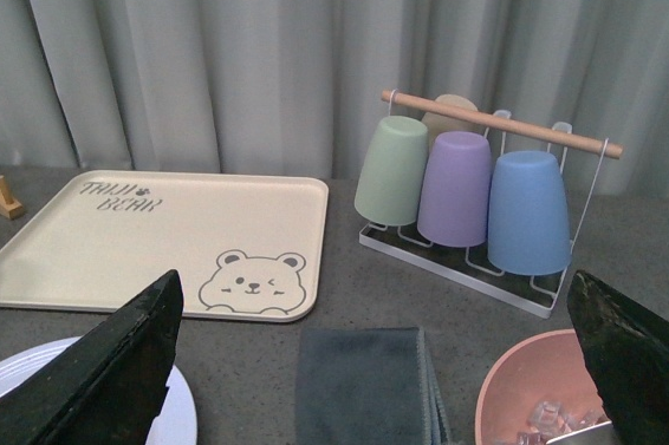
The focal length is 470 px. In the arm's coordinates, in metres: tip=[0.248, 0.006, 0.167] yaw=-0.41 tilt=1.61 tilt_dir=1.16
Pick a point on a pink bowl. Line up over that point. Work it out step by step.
Pink bowl: pixel (539, 397)
Where the gripper would land: below the picture
Gap right in the picture ~ 0.152 m
Gap up in the picture ~ 0.162 m
Picture right, in the arm's axes = (cos(yaw), sin(yaw)) = (cos(-0.41), sin(-0.41)) = (0.917, -0.399)
Picture up, in the arm's axes = (-sin(yaw), cos(yaw)) = (0.399, 0.917)
Move = gap right * picture right + gap up * picture up = 0.152 * (0.917, -0.399) + 0.162 * (0.399, 0.917) = (0.204, 0.088) m
Goal = tip + move = (0.248, 0.006) + (0.204, 0.088) = (0.452, 0.094) m
Distance to move = sqrt(0.204**2 + 0.088**2) = 0.222 m
Lined up before moving (within 0.02 m)? 0.222 >= 0.02, so no
